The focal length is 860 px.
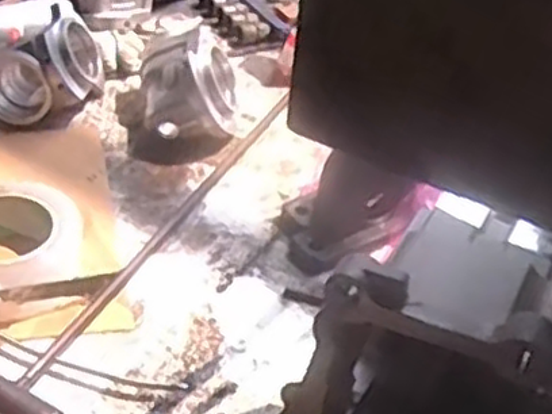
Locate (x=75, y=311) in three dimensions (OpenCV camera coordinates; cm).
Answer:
(-15.5, 8.1, 66.1)

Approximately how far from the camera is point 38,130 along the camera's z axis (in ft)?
2.810

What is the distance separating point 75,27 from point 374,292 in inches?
23.09

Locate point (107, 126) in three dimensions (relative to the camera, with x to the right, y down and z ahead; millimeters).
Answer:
(-172, -82, 863)

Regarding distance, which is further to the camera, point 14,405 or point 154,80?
point 154,80

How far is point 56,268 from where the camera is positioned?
0.656m

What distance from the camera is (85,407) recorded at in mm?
598

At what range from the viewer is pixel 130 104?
89.9 centimetres

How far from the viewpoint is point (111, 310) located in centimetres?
66.4

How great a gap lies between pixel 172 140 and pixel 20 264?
0.824 ft

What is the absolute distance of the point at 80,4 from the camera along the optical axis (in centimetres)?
96.5

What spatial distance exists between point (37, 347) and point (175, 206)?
0.190m

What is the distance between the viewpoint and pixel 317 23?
0.259 metres

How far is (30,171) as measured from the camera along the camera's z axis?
787 millimetres

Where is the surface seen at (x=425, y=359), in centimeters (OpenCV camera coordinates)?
(8.3, 8.5, 51.3)

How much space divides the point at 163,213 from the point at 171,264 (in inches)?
2.68

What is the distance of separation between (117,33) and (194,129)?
0.202 meters

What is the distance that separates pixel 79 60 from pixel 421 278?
558 millimetres

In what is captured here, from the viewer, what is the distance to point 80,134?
32.95 inches
